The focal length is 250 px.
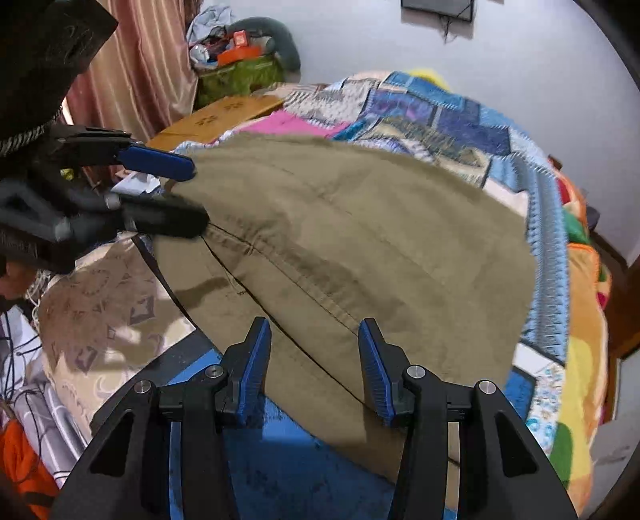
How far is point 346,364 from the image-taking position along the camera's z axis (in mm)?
109

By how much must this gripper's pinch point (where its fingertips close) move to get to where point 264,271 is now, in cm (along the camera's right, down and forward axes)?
(-2.8, -3.4, 0.5)

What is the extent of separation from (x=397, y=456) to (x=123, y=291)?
7.13 inches

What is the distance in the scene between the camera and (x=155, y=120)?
118.7 cm

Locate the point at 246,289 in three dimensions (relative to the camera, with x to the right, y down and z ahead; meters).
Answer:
(-0.036, 0.013, 0.130)

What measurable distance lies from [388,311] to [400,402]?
6.8cm

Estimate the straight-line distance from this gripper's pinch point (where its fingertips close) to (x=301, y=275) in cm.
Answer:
3.2

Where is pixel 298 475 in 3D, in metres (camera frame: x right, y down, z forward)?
(-0.006, 0.092, 0.080)

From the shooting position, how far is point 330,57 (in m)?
1.180

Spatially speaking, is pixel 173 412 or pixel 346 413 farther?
pixel 346 413

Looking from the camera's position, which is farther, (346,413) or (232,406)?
(346,413)

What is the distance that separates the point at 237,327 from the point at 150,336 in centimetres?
5.1

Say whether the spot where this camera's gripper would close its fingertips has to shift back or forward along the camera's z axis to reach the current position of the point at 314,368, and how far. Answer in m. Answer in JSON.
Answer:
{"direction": "back", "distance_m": 0.020}

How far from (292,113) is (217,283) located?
2.068ft

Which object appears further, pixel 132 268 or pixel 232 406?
pixel 132 268

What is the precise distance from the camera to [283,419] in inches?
3.78

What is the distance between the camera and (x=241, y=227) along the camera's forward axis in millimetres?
141

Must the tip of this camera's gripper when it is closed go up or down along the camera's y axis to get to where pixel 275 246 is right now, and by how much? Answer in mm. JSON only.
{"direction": "up", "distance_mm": 47}

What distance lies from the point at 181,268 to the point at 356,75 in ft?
2.758

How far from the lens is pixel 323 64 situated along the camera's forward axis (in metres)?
1.246

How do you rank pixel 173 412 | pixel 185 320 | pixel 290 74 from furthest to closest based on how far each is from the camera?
1. pixel 290 74
2. pixel 185 320
3. pixel 173 412

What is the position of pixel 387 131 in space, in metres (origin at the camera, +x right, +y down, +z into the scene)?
(0.120, -0.214, 0.341)

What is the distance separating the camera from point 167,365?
10.0cm

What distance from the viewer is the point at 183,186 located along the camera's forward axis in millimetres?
158

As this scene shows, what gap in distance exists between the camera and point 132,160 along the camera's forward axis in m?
0.116

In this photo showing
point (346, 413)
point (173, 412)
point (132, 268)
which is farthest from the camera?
point (132, 268)

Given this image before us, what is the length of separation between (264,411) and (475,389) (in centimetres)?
8.8
